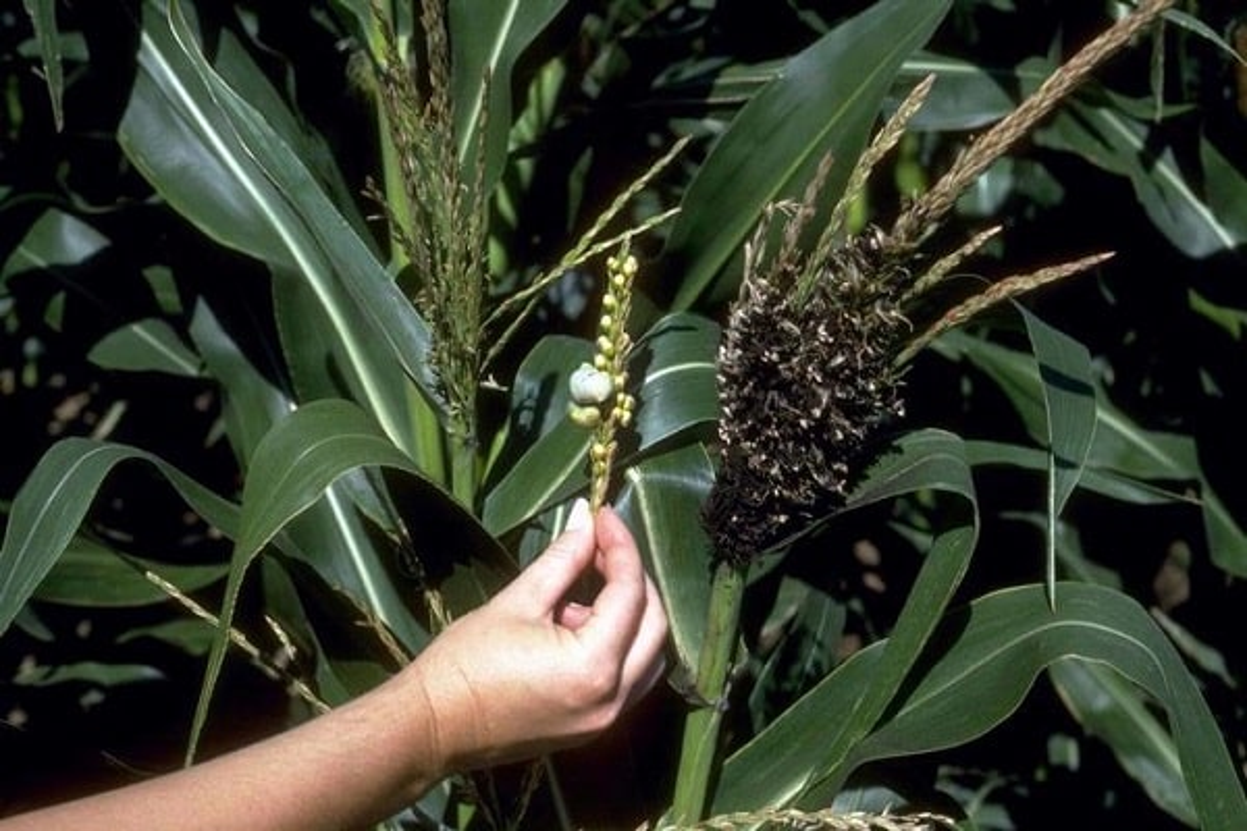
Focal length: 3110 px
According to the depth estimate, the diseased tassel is 1.3 meters from the camera.
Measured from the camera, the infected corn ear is 1.3 meters away.
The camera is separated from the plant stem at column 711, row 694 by 1.4 meters.
